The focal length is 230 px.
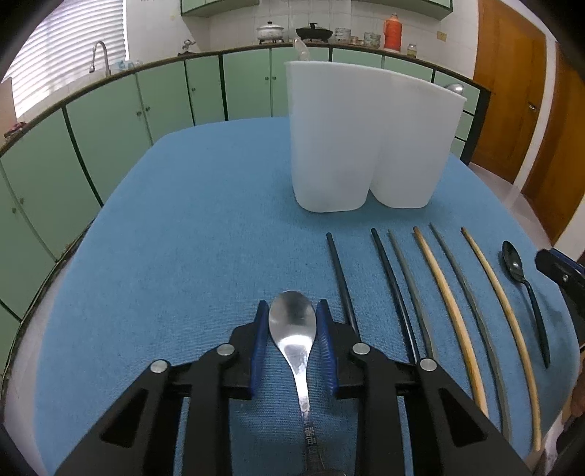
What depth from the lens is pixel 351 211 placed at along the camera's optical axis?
0.189 metres

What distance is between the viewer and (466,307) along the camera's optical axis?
0.124 metres

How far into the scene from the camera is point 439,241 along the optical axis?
6.55 inches

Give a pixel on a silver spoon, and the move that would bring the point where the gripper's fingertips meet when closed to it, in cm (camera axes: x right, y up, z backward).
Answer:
(292,326), offset (0.0, -0.6, 1.6)

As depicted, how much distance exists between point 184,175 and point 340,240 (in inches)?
7.68

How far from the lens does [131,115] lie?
2.832 feet

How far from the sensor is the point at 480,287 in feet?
0.441

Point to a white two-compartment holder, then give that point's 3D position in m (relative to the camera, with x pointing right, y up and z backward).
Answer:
(365, 139), at (0.052, 0.078, -0.140)

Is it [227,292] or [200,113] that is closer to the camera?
[227,292]

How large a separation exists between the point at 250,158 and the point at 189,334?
213 mm

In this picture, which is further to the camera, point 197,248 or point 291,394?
point 197,248

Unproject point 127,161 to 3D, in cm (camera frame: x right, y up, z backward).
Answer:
(-98.3, 52.3, -98.7)

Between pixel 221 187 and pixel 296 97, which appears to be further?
pixel 221 187

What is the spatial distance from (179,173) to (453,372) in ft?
1.061

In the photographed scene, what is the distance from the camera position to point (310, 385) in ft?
0.325

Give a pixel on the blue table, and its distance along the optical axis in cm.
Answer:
(182, 238), 16.6 cm

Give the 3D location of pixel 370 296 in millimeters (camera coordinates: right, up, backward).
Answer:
(49, -30, -134)

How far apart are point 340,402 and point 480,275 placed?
0.155m

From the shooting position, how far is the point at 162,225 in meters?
0.176

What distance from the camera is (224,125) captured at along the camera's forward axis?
0.352 meters
